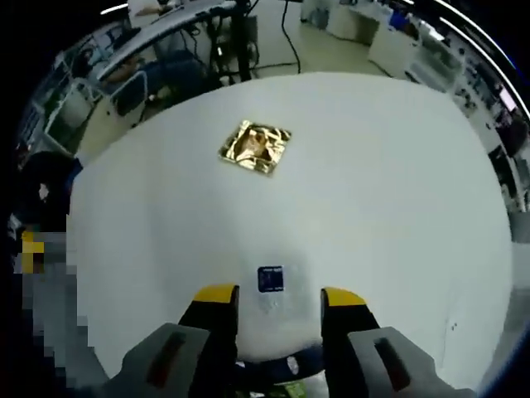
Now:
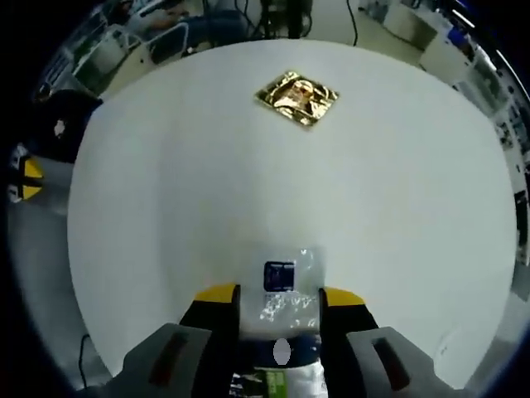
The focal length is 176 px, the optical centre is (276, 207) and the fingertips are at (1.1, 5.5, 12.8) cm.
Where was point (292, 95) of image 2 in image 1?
[250, 145]
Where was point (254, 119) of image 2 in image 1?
[221, 176]
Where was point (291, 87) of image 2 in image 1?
[248, 137]
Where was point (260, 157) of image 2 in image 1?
[235, 209]
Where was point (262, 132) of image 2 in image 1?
[230, 186]
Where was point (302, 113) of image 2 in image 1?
[262, 161]
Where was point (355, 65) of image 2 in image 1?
[304, 94]
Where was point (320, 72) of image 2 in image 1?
[272, 113]
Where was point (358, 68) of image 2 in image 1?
[305, 96]
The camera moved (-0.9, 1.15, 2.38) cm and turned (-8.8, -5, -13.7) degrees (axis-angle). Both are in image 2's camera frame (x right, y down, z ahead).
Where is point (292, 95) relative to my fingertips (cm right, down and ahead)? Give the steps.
Match in image 1: (250, 145)
Lens distortion: too large to triangulate
Depth ~ 14.2 cm
Right of the camera ~ 1.6 cm
Down from the camera ~ -10.6 cm
Offset = (right, down, depth) - fingertips = (1.6, -10.6, 14.2) - (1.1, 5.5, 12.8) = (0.5, -16.1, 1.4) cm
Would closing now pinch that exact spot? no
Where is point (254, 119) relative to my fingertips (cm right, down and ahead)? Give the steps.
Match in image 1: (221, 176)
Lens distortion: too large to triangulate
Depth ~ 13.9 cm
Right of the camera ~ -1.9 cm
Down from the camera ~ -7.6 cm
Offset = (right, down, depth) - fingertips = (-1.9, -7.6, 13.9) - (1.1, 5.5, 12.8) = (-3.0, -13.1, 1.1) cm
Would closing now pinch that exact spot? no
